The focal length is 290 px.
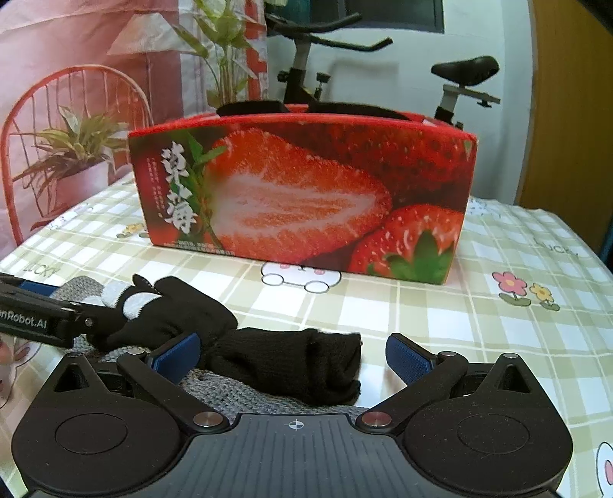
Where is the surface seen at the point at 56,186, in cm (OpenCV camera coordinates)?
(-54.0, -14.9, 43.6)

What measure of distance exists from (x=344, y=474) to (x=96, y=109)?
741 millimetres

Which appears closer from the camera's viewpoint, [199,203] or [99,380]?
[99,380]

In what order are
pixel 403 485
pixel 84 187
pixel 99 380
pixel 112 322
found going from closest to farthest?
pixel 403 485
pixel 99 380
pixel 112 322
pixel 84 187

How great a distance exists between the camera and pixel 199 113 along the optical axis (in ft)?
2.458

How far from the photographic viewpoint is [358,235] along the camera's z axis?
22.5 cm

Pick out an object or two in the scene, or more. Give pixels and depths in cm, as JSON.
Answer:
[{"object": "black ribbed cuff", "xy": [294, 360], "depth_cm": 12.7}, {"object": "black exercise bike", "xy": [471, 70], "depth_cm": 64.6}, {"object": "potted plant", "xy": [72, 153], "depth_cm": 44.9}]

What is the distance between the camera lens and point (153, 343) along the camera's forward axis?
13.8 centimetres

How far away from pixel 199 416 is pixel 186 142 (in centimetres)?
22.5

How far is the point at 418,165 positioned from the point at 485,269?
0.144m

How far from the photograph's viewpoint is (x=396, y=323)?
194 millimetres

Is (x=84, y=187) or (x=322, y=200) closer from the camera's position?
(x=322, y=200)

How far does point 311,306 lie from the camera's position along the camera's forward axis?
213 millimetres

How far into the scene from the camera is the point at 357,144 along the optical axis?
189 mm

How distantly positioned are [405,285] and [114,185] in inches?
24.30

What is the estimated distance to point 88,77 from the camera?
411mm

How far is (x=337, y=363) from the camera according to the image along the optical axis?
0.462 ft

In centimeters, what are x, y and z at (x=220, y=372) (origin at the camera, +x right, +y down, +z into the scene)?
(-4.3, 6.2, 13.0)
